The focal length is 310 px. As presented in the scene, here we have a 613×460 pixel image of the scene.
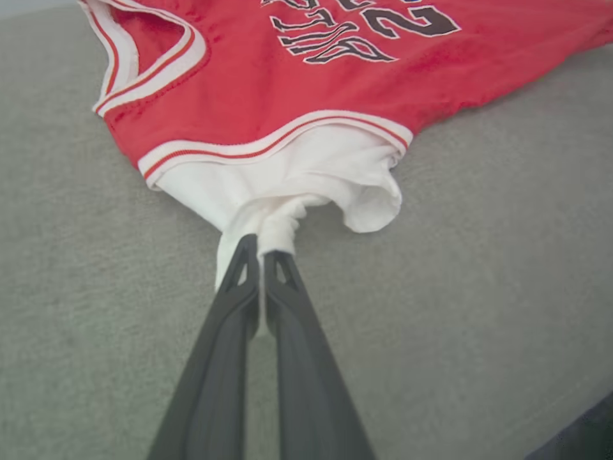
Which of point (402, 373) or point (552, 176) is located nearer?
point (402, 373)

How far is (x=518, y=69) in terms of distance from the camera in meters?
0.247

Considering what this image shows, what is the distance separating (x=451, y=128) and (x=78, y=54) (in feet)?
0.969

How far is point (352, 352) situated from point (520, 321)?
92mm

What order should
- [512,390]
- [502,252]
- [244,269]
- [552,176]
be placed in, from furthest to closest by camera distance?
[552,176] > [502,252] > [512,390] > [244,269]

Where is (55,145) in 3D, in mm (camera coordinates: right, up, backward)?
(-157, 53, -179)

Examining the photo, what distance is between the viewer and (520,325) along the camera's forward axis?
170mm

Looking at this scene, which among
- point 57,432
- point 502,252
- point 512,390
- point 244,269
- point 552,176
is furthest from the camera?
point 552,176

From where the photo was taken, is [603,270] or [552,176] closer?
[603,270]

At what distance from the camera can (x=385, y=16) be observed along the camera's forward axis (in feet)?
0.907

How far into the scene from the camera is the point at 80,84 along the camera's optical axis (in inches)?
8.24

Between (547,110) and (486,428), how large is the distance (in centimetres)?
22.7

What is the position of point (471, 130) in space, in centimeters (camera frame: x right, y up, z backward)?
(11.4, 6.9, -22.2)

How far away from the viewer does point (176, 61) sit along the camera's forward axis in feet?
0.691

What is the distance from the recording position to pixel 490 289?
0.574 ft

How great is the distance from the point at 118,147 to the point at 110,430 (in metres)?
0.149

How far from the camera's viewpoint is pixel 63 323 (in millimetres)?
135

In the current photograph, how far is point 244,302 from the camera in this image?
7.7 centimetres

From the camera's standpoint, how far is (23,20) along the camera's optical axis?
0.881ft

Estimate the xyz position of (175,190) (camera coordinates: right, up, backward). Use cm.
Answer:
(-6.7, 2.1, -15.6)

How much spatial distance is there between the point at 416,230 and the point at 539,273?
0.073m

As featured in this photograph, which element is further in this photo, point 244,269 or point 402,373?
point 402,373

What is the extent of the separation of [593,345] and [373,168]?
0.153m
